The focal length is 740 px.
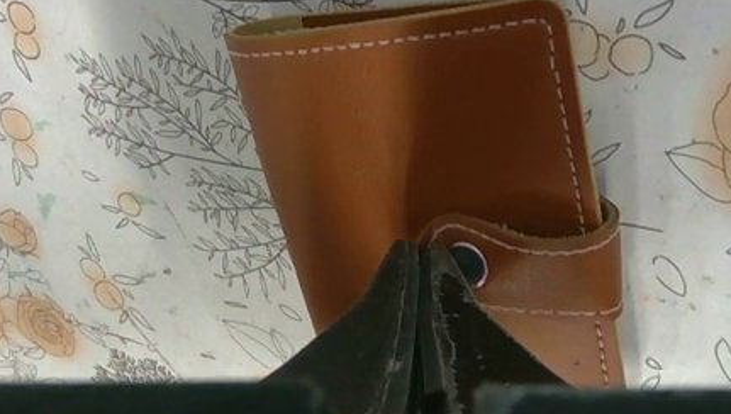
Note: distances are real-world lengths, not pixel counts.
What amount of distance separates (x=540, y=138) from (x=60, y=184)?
0.157 meters

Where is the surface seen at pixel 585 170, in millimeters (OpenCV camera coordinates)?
(42, -7, 137)

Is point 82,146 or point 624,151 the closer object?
point 624,151

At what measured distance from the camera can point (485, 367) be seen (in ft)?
0.275

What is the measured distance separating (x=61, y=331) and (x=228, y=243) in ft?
0.318

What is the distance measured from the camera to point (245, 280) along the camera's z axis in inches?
8.43

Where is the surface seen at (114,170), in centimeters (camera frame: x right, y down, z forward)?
(-7.1, -1.1, 21.6)

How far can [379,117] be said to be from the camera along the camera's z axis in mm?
144

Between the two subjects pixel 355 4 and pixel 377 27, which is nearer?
pixel 377 27

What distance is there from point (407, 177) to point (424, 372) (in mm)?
68

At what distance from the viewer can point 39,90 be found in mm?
214

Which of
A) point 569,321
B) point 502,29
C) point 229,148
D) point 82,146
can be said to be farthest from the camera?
point 82,146

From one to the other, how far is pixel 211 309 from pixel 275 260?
35 millimetres

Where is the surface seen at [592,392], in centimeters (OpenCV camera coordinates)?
(1.1, 0.9, 3.4)

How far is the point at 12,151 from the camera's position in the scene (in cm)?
23.2

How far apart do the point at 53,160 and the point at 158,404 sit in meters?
0.210

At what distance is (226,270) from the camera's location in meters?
0.215

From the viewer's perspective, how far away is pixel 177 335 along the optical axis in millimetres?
241

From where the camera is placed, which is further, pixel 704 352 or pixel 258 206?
pixel 258 206

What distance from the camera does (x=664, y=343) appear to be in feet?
0.531

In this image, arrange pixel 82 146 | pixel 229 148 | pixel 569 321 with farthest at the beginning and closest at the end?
pixel 82 146 → pixel 229 148 → pixel 569 321

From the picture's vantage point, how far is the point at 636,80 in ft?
0.447

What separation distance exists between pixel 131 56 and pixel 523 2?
0.358 ft
